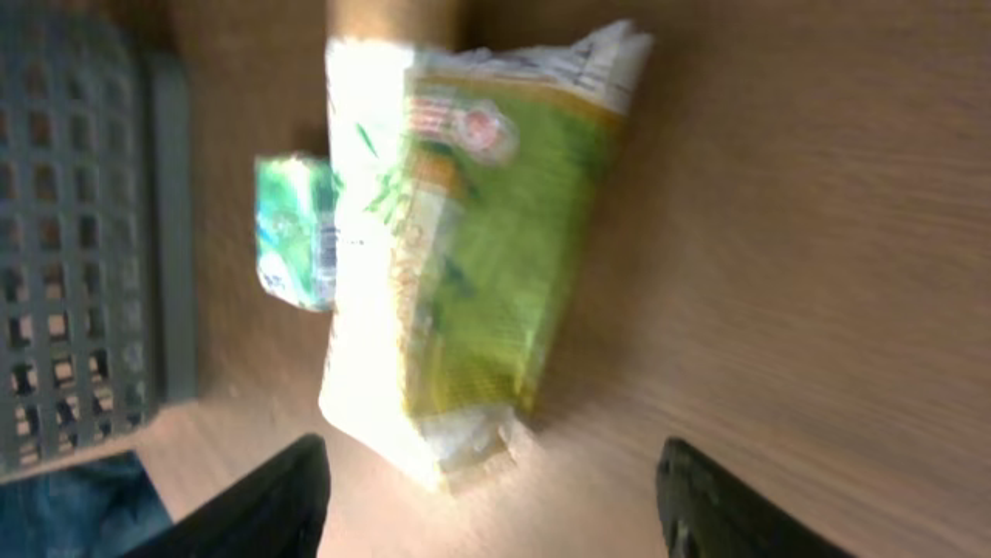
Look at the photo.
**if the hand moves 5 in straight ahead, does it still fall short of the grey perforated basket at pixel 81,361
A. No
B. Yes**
B

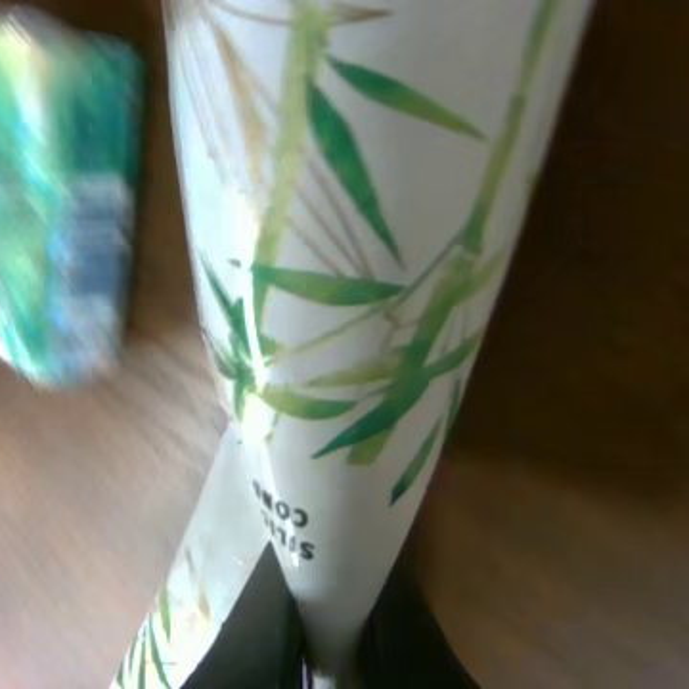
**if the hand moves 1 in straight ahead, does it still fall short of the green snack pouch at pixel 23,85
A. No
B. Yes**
B

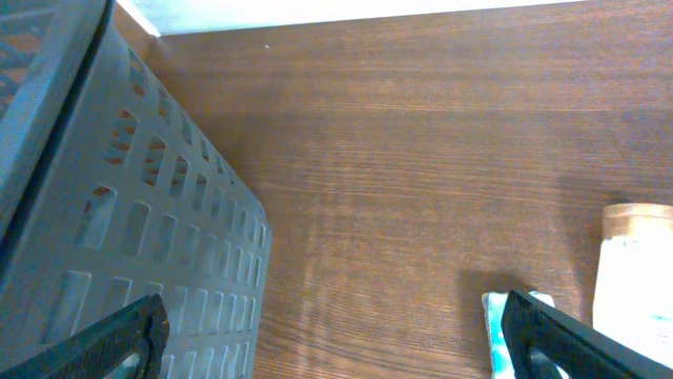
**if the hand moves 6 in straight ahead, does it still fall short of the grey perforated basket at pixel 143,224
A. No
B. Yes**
A

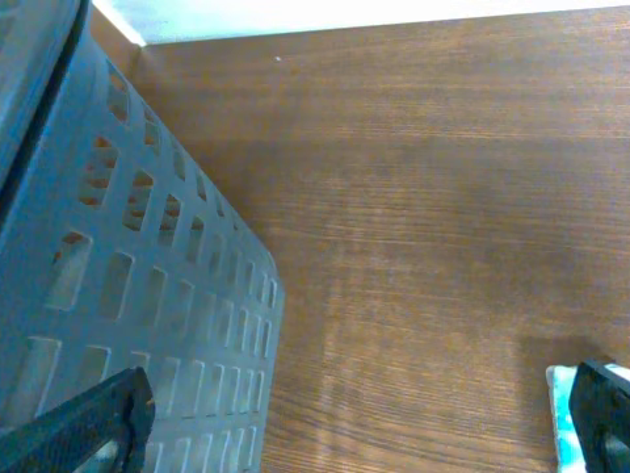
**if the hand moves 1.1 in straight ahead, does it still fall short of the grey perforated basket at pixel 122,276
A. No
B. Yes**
B

